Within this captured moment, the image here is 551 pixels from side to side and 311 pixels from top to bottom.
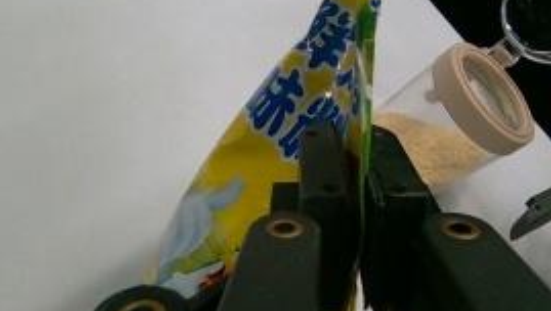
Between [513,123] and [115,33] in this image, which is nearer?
[115,33]

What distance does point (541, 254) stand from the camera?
15.49 inches

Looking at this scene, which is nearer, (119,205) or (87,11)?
(119,205)

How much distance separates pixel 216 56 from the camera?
29.5 cm

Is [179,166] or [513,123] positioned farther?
[513,123]

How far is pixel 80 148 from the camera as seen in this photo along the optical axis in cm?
21.5

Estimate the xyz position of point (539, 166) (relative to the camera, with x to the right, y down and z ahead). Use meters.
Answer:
(0.296, 0.013, 0.481)

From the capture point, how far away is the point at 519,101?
299 millimetres

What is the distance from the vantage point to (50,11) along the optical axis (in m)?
0.245

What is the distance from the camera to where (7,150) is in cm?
19.8

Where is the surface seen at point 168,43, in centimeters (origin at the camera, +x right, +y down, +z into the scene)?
(-6.6, -6.9, 27.9)

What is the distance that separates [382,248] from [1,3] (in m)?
0.239

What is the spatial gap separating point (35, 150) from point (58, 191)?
0.87 inches

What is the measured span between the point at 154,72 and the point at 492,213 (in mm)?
306

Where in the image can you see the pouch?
(295,101)

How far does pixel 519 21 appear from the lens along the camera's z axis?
0.304m

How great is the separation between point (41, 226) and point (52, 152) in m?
0.036

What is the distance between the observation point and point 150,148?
0.772 feet
